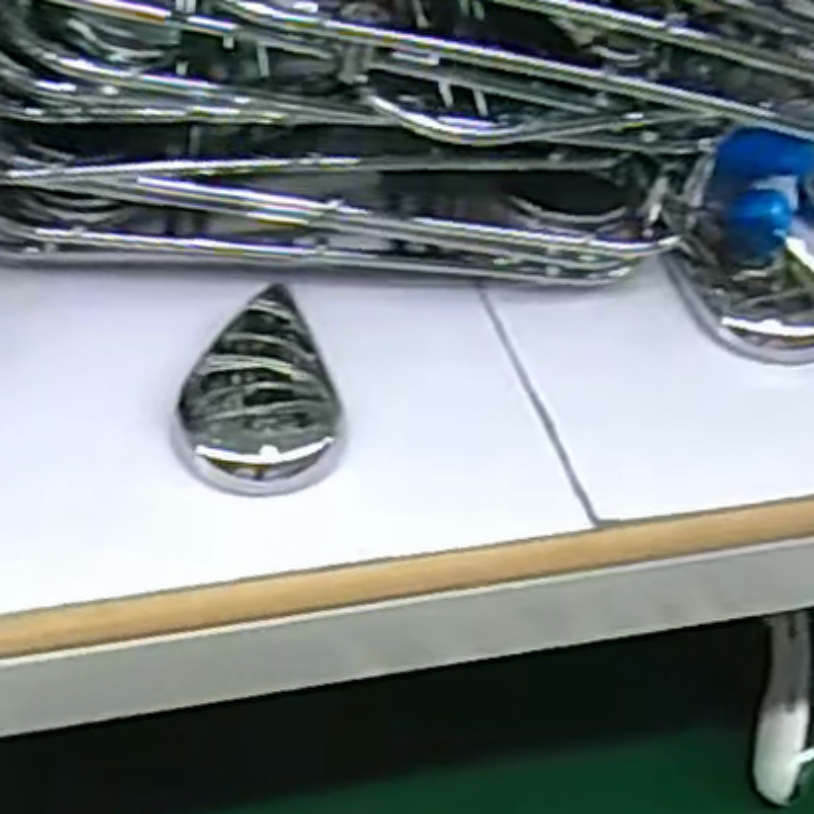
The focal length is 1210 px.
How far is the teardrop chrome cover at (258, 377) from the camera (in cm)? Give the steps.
Endpoints: (271, 283), (271, 495)
Actual span ~ 6.5 cm
Span in the image = 495 - 283 = 212 px
Depth = focal length * actual span / span in the image = 1210 * 6.5 / 212 = 37.1 cm
